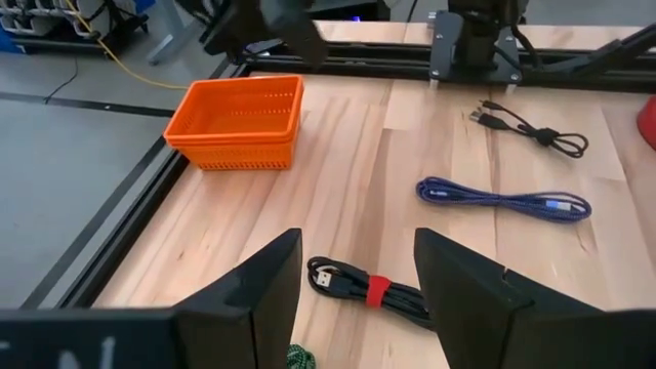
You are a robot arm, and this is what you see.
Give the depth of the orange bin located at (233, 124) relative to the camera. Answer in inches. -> 18.6 inches
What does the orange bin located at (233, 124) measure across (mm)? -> 159 millimeters
